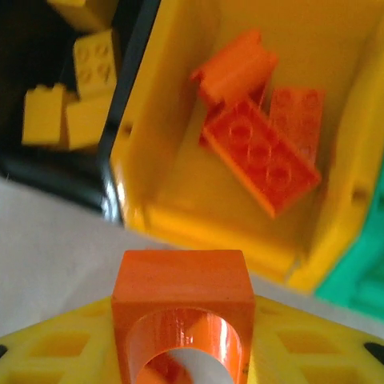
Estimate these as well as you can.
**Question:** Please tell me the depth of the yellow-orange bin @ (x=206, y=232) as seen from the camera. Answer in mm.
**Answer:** Close to 183 millimeters.

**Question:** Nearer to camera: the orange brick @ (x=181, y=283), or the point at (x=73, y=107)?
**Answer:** The orange brick @ (x=181, y=283) is closest.

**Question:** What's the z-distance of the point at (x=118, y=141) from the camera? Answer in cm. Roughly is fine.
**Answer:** Roughly 16 centimeters from the viewpoint.

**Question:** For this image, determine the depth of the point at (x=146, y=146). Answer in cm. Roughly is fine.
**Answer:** I'd say 17 centimeters.

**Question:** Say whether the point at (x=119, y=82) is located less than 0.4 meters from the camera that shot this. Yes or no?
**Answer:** Yes

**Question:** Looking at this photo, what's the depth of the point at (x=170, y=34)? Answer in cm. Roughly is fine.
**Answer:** Its depth is about 16 centimeters.

